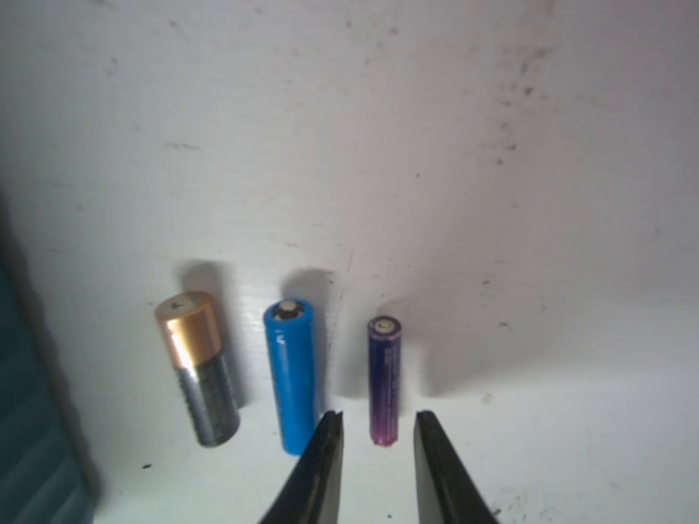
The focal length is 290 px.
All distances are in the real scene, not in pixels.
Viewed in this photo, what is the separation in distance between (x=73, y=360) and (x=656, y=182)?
17.9 cm

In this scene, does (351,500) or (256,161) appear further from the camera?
(351,500)

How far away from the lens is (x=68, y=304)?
0.096 m

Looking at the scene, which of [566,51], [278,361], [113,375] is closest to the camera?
[566,51]

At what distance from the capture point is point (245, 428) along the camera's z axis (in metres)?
0.113

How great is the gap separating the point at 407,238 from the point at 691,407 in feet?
0.383

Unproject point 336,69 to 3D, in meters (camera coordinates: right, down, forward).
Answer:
(-0.003, -0.040, 0.066)

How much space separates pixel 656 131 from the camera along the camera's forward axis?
0.210ft

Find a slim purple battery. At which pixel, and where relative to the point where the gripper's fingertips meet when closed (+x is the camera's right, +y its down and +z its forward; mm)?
[384, 379], offset (3, -17, -6)

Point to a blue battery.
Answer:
(294, 377)

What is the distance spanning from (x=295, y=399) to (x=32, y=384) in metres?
0.082

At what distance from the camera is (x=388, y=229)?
7.9 centimetres

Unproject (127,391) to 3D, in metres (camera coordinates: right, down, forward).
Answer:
(-0.077, 0.042, 0.109)

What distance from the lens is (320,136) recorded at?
7.1 centimetres

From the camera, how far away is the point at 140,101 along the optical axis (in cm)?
7.1

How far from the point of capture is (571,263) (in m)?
0.078

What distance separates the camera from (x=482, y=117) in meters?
0.067

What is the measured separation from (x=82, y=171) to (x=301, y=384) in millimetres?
76

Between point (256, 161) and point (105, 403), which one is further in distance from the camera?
point (105, 403)

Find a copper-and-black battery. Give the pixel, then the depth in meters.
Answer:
(199, 367), 0.088 meters
